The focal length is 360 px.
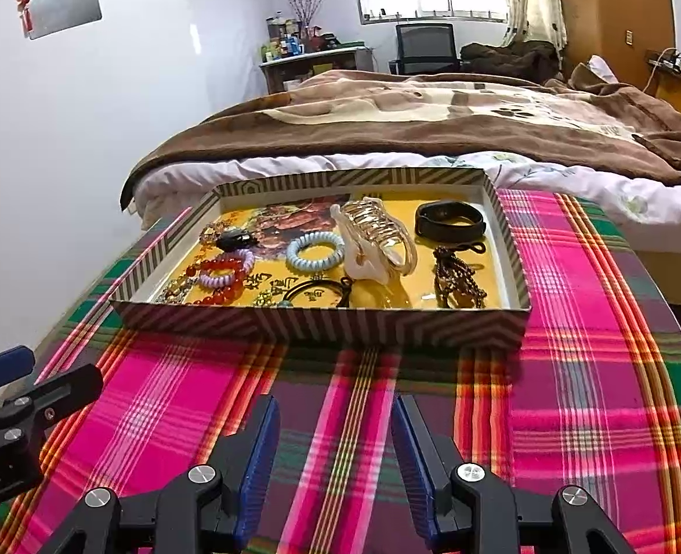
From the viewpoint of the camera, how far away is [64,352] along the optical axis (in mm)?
268

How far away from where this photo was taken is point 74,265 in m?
1.158

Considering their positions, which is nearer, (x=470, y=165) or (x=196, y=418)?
(x=196, y=418)

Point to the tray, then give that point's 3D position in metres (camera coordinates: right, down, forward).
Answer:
[324,326], at (-0.010, 0.031, 0.222)

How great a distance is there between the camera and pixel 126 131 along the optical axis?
1.337m

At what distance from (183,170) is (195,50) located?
4.886 ft

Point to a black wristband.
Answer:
[450,220]

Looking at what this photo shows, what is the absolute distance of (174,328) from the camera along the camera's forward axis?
26.2 cm

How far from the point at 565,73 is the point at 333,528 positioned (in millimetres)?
2801

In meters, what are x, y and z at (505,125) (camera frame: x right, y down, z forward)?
(0.431, -0.409, 0.810)

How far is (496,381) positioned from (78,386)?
0.218 meters

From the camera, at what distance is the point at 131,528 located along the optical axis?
5.4 centimetres

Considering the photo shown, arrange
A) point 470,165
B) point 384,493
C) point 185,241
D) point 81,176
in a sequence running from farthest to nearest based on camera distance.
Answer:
point 81,176 → point 470,165 → point 185,241 → point 384,493

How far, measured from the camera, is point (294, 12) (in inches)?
90.33

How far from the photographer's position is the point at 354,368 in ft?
0.710

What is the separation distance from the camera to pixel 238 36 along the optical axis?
2001 millimetres

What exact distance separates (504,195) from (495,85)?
1.514m

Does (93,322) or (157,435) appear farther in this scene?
(93,322)

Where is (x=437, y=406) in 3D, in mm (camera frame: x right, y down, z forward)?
(54, 71, 185)
